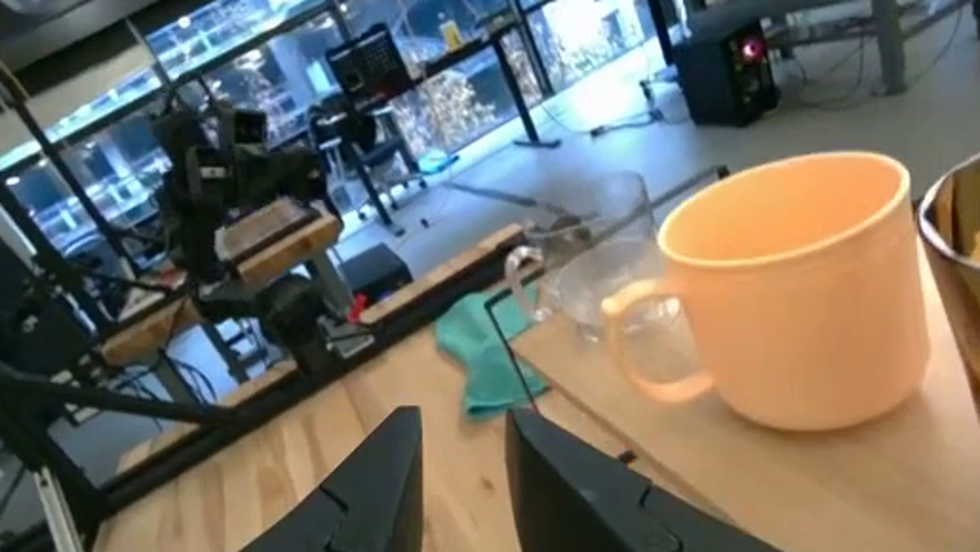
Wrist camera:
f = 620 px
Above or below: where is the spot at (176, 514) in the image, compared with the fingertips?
below
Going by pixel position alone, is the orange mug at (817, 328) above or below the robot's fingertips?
above
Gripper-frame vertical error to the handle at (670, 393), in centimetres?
6.8 cm down
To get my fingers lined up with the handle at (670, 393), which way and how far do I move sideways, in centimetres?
10.1 cm right
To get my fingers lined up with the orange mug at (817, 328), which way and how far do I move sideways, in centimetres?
12.9 cm right
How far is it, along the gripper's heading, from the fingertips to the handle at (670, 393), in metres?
approx. 0.154 m
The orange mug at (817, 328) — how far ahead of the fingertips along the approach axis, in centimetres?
approx. 10.8 cm
